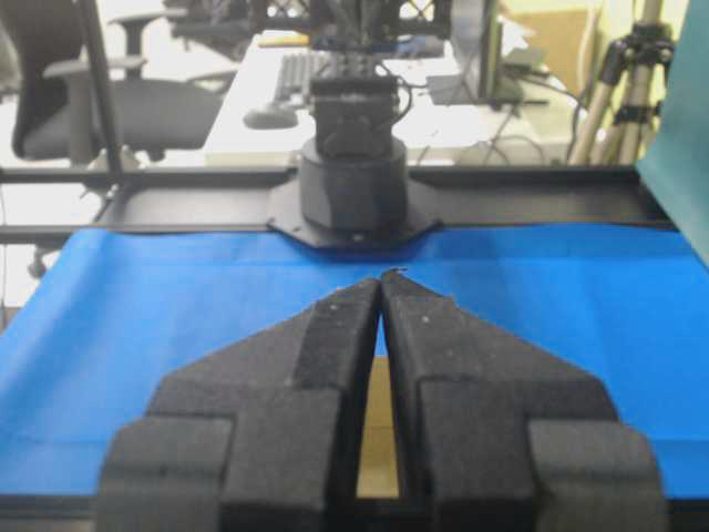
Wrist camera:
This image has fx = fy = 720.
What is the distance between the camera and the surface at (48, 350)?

About 0.547 m.

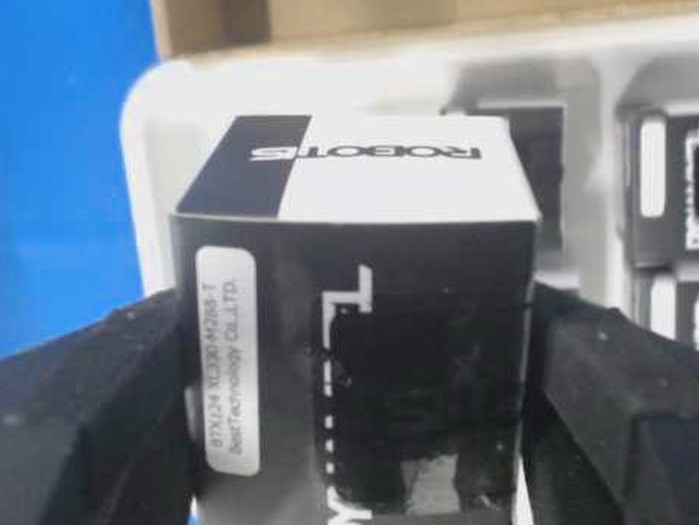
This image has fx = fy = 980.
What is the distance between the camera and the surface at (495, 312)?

About 0.122 m.

